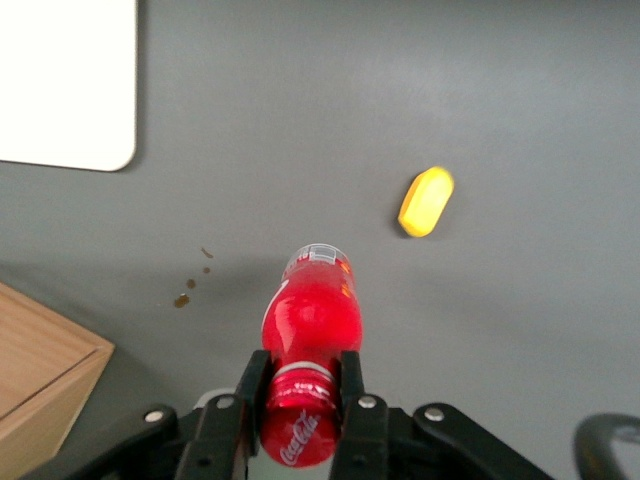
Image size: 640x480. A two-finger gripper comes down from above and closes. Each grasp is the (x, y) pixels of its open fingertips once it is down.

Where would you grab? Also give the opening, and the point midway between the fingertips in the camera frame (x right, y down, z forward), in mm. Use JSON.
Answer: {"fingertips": [[403, 179], [439, 223]], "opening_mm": 69, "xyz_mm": [116, -46, 462]}

